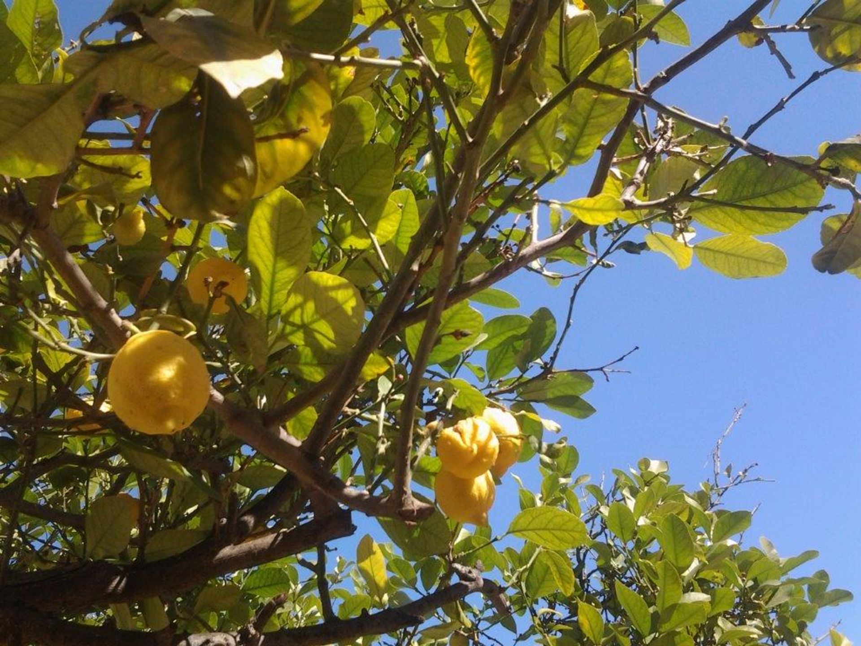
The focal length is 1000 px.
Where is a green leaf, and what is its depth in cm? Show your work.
Position in the image: (216, 48)
Endpoints: (140, 15), (281, 76)
Apparent size = sqrt((281 - 140)**2 + (76 - 15)**2) = 154 px
Actual size ~ 7.7 cm
Depth = focal length * actual size / apparent size = 1000 * 7.7 / 154 = 50.0 cm
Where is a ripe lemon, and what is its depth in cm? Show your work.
Position in the image: (158, 382)
Endpoints: (154, 330), (162, 434)
Apparent size = sqrt((162 - 154)**2 + (434 - 330)**2) = 104 px
Actual size ~ 7.6 cm
Depth = focal length * actual size / apparent size = 1000 * 7.6 / 104 = 73.1 cm
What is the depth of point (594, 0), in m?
1.042
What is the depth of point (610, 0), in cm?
100.6
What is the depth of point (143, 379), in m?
0.711
